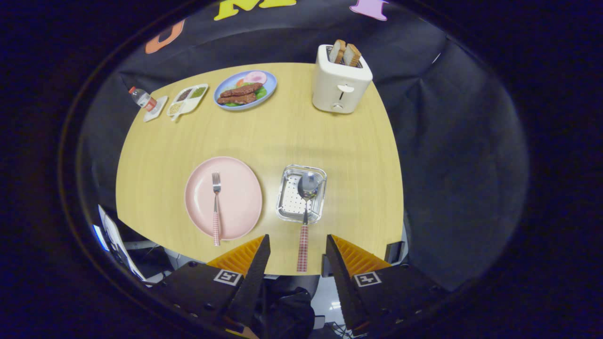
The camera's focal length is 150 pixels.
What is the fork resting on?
A pink plate.
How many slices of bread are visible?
There are two slices of bread visible.
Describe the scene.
A light wooden table is set with dishes, cutlery and a white appliance, with dark fabric behind it and colourful letter shapes at the top. A gripper with black and orange fingers reaches in from the bottom edge. The view is round, with dark corners.
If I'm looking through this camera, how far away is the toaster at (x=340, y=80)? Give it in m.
0.243 metres
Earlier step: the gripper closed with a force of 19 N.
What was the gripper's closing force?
The gripper closed with a force of 19 N.
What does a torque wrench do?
It tightens a bolt or nut to a set torque.
